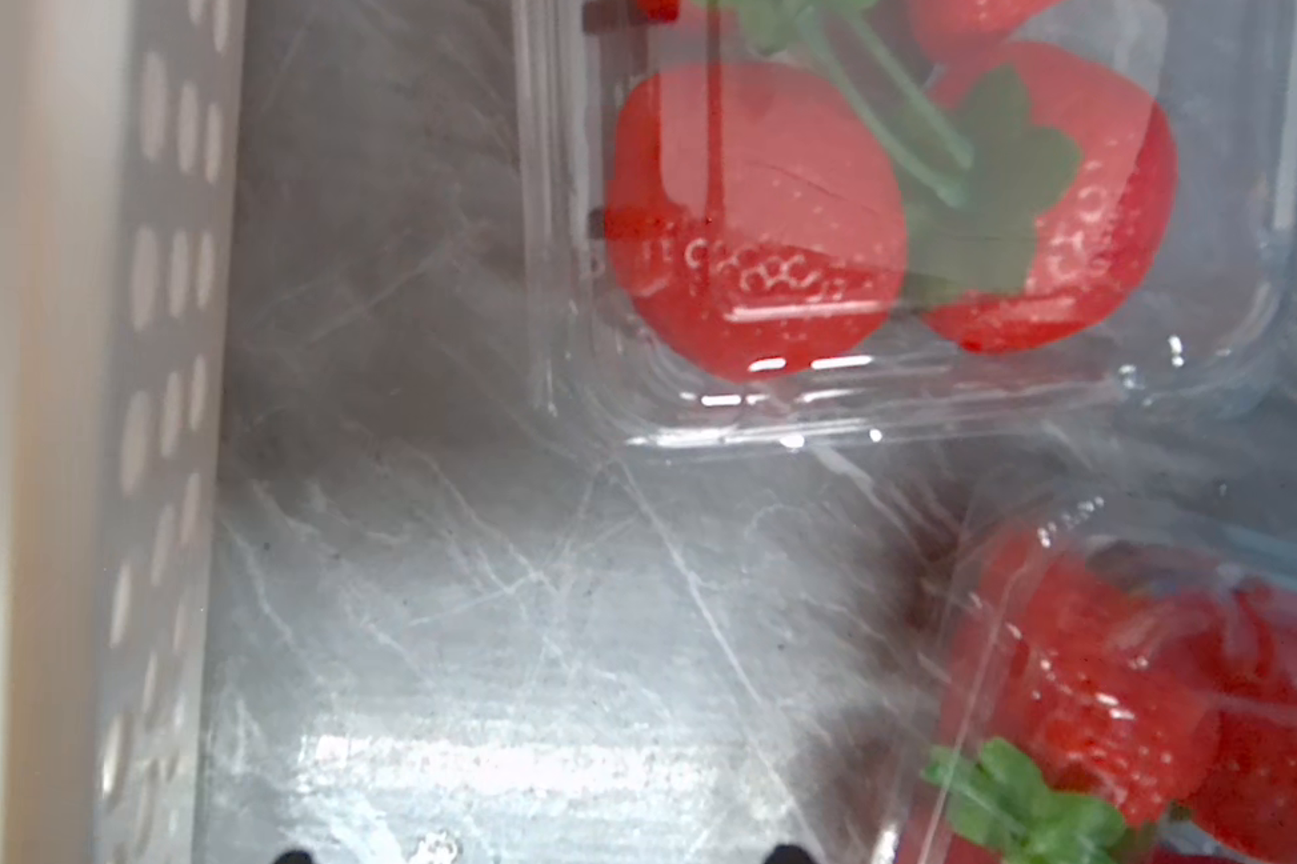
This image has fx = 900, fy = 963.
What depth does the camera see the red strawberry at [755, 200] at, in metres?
0.108
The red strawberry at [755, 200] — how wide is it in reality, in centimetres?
3.7
